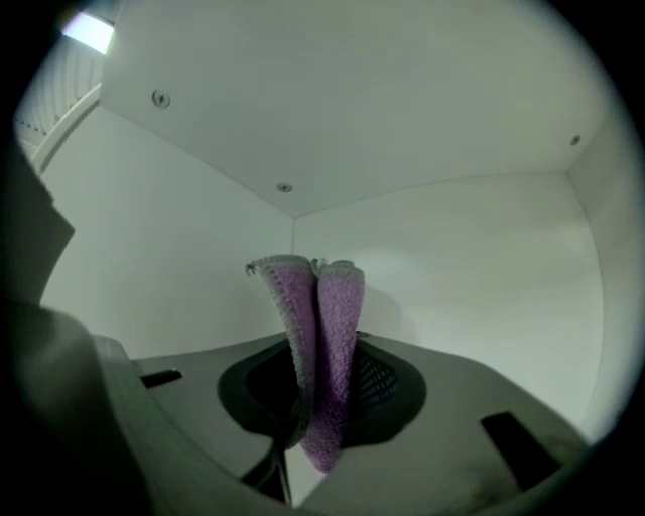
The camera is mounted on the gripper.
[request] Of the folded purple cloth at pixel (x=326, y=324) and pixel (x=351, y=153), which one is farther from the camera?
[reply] pixel (x=351, y=153)
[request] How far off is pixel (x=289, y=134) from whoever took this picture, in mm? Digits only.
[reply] 93
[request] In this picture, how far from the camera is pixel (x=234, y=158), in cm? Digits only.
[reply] 10.8
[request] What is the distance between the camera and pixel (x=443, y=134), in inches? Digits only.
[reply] 3.1
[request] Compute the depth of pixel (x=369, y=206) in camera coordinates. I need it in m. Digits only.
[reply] 0.160
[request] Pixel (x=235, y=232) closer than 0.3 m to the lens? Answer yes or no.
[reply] Yes
